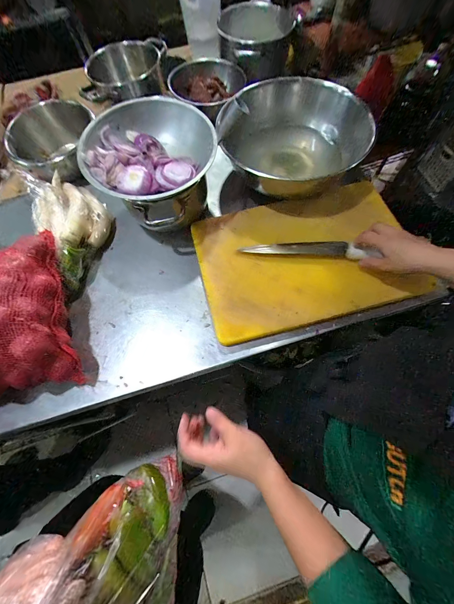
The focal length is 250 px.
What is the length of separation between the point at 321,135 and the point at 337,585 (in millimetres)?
856

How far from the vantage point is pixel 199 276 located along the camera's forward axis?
21.84 inches

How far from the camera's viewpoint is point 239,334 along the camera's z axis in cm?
48.6

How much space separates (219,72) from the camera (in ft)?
2.485

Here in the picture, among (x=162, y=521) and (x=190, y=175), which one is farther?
(x=190, y=175)

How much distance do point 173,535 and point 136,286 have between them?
43.9cm

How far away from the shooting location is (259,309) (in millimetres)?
503

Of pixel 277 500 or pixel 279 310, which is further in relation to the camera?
pixel 279 310

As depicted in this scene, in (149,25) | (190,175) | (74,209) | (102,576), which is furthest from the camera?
(149,25)

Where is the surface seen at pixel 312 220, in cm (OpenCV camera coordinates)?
(20.1, -19.4, 58.9)

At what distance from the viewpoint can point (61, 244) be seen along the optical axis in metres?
0.507

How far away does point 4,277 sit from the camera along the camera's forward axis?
0.418 metres

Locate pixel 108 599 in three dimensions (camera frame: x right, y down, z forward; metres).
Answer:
(-0.119, 0.300, 0.251)

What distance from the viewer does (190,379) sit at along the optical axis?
1.564 ft

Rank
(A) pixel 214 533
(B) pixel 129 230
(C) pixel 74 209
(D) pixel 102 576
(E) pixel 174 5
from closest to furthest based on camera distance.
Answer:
(D) pixel 102 576 → (C) pixel 74 209 → (B) pixel 129 230 → (E) pixel 174 5 → (A) pixel 214 533

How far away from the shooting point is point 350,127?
2.122 feet

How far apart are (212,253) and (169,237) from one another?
122 millimetres

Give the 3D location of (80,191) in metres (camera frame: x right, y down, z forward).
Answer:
(-0.355, -0.267, 0.602)

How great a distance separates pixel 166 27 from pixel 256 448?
4.320ft

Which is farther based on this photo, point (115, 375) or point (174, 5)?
point (174, 5)

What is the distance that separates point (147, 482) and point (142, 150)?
1.981 feet

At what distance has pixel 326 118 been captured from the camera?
655 millimetres

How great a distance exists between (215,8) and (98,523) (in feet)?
3.678
